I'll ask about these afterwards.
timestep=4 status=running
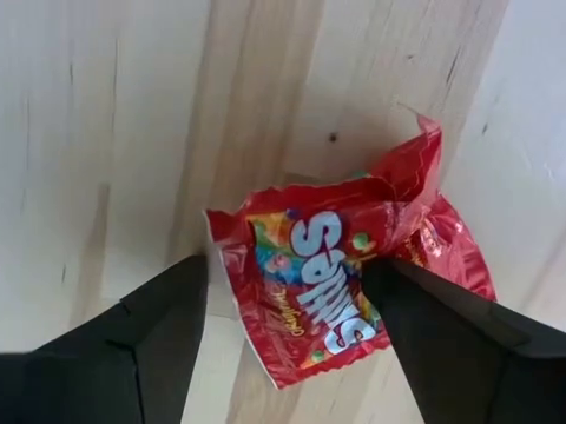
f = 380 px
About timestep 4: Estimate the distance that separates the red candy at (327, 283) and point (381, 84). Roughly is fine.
0.05 m

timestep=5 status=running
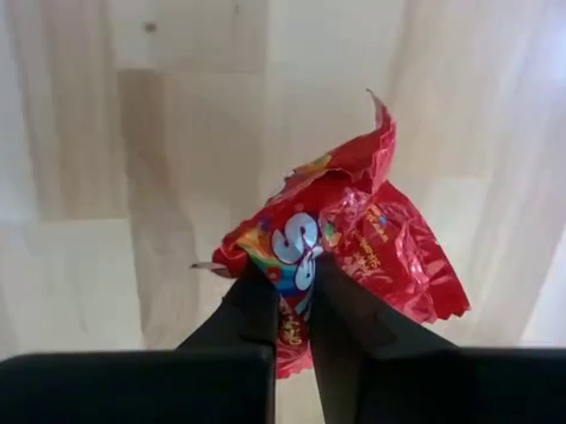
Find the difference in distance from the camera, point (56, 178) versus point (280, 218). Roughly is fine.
0.03 m

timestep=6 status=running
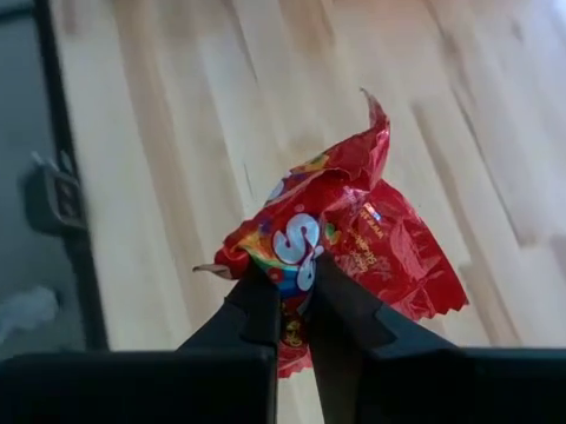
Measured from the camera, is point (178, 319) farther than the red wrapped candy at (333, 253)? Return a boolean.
true

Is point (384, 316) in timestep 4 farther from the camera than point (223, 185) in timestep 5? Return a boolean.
false

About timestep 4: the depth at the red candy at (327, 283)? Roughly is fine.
0.09 m

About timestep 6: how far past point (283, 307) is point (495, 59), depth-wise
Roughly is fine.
0.29 m

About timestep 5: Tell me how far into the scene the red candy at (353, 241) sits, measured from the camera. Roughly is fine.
0.11 m

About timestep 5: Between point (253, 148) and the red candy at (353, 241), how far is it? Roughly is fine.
0.05 m

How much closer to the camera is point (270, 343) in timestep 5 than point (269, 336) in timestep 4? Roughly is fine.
0.04 m

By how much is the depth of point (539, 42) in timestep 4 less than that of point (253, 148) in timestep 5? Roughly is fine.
0.03 m

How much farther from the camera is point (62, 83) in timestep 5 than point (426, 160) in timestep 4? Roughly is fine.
0.02 m

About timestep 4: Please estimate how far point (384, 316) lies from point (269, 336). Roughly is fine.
0.03 m

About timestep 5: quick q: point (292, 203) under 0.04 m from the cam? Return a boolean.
false

